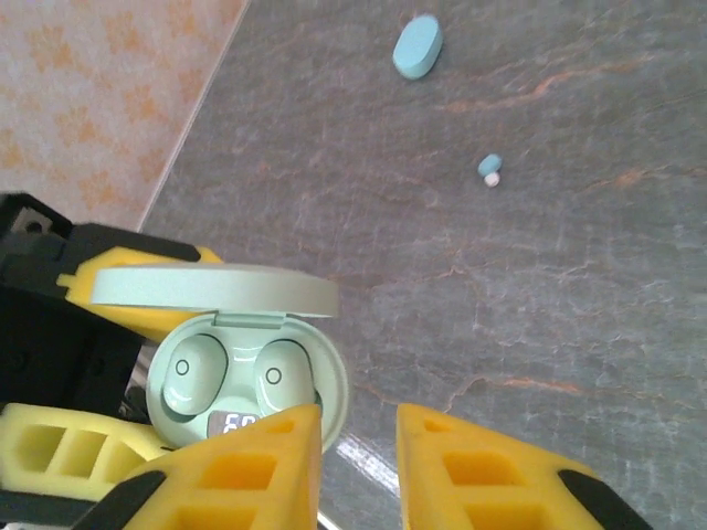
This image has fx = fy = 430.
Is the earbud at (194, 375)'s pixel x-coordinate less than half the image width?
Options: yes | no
yes
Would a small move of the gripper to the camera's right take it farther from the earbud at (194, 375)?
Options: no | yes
yes
